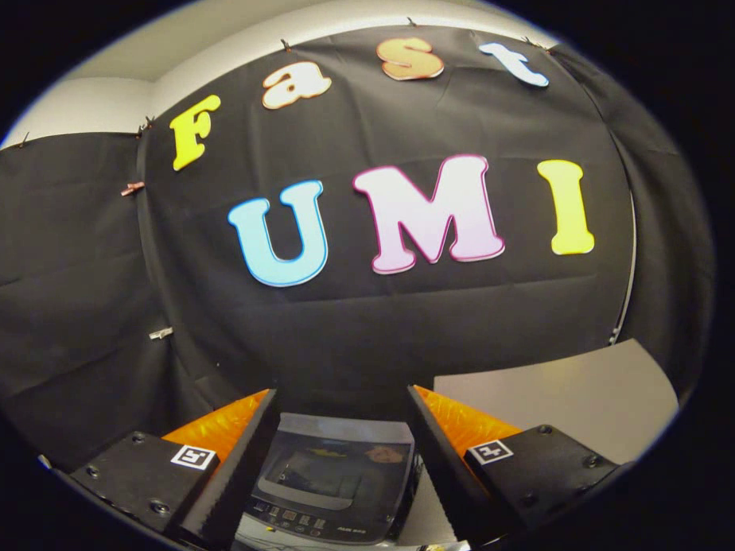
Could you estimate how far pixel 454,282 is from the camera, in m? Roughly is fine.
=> around 0.63 m
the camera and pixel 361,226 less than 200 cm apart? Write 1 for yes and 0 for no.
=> 1
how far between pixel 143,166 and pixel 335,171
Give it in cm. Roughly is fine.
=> around 97 cm
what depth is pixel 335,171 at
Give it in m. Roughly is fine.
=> around 0.63 m
